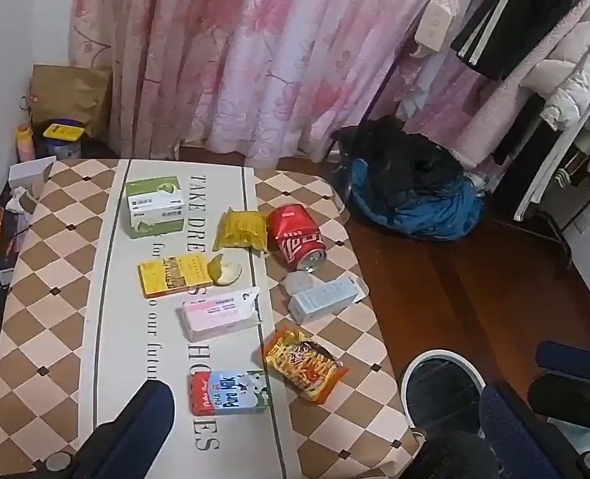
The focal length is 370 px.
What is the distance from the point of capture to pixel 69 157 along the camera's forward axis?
1.09 m

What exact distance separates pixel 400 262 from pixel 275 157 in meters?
0.63

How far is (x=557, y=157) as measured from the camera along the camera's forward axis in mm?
1126

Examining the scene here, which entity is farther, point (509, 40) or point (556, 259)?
point (556, 259)

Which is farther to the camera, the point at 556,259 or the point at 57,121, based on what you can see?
the point at 556,259

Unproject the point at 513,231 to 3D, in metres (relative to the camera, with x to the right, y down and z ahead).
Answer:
(1.223, -0.066, 1.832)

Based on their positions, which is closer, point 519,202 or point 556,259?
point 519,202

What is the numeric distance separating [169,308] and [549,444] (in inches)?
19.01

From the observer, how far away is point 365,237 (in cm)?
138.2

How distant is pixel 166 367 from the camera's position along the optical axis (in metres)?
0.43

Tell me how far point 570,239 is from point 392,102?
144.8cm

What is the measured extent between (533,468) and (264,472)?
15.08 inches

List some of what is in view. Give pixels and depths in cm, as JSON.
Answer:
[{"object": "brown-and-cream checked cloth", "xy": [37, 323], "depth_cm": 40.1}]

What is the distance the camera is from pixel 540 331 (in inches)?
53.43

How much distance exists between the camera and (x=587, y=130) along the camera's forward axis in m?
1.14

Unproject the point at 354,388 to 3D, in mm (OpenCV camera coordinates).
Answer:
(81, 208, 483)

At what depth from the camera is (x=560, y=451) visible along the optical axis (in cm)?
6.6

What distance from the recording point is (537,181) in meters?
1.19
